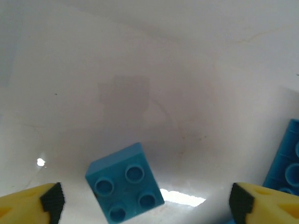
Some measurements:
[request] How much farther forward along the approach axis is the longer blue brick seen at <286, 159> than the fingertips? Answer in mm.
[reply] 27 mm
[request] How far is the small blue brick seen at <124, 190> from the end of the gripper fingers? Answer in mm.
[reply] 11 mm
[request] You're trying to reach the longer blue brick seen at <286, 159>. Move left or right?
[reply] Right
